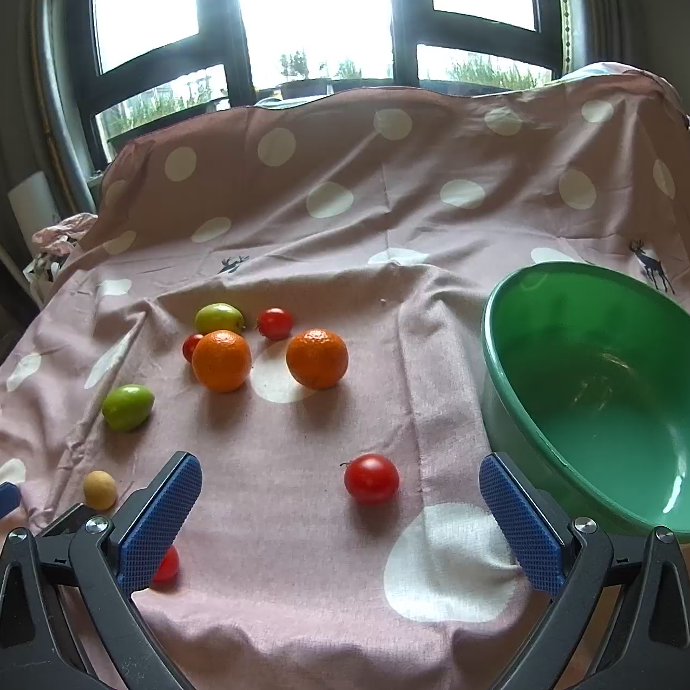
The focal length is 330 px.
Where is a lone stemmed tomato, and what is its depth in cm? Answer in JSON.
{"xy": [371, 478], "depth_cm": 16.1}
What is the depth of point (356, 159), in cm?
45.1
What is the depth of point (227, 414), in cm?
23.2
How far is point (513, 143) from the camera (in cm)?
41.4
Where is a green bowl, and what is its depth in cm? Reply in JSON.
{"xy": [517, 333], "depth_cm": 21.5}
